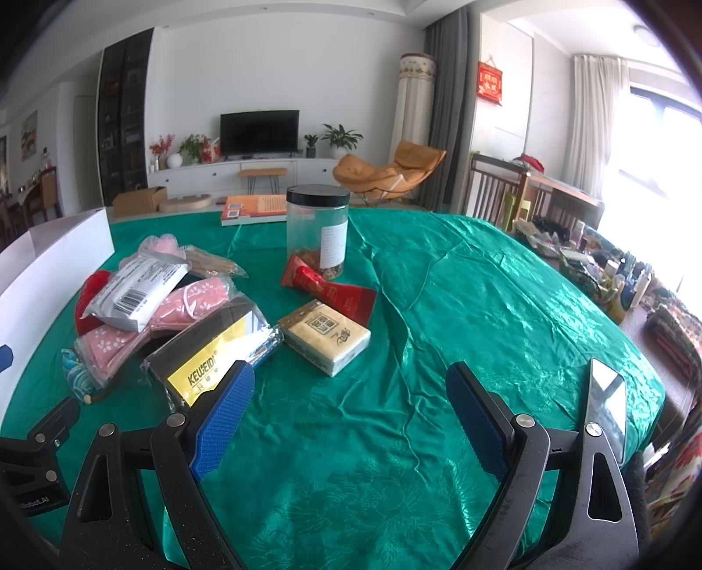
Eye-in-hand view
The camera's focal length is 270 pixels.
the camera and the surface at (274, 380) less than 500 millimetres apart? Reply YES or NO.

YES

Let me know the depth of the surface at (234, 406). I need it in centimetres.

9 centimetres

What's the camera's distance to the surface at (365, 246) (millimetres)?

470 millimetres

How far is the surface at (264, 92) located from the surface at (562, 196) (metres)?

3.50 metres

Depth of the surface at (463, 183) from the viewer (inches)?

87 inches

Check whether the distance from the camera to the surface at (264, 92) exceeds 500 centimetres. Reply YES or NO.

NO

